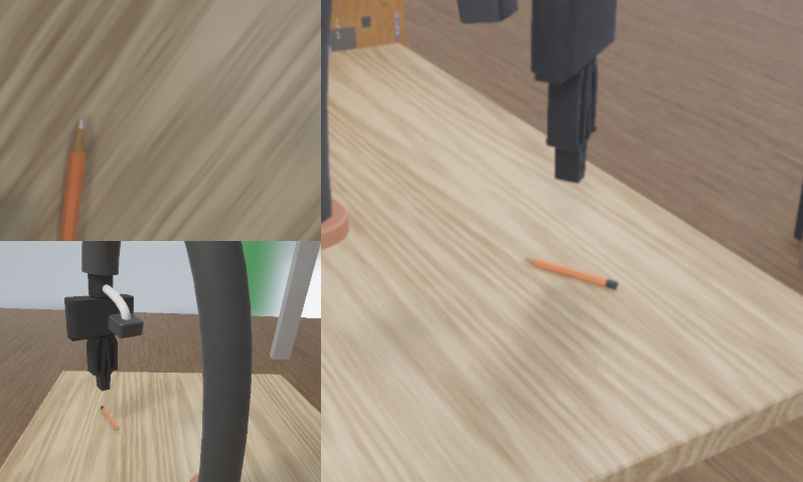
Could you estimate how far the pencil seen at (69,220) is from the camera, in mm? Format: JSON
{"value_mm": 227}
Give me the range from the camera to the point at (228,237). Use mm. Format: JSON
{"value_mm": 249}
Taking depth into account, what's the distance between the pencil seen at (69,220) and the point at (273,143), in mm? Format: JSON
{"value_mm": 114}
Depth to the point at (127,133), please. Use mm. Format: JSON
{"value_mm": 232}
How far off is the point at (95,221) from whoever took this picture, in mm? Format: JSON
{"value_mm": 238}
